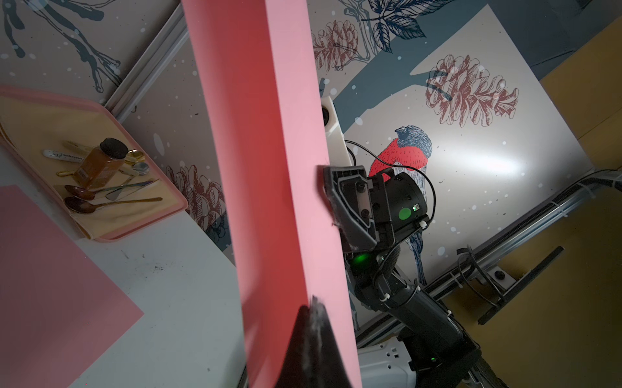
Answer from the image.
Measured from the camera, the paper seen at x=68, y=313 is 32.2 centimeters away.
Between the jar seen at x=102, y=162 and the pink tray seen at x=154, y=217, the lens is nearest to the jar.
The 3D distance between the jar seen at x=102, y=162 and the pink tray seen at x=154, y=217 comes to 15.7 centimeters.
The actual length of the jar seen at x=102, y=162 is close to 11.7 centimeters.
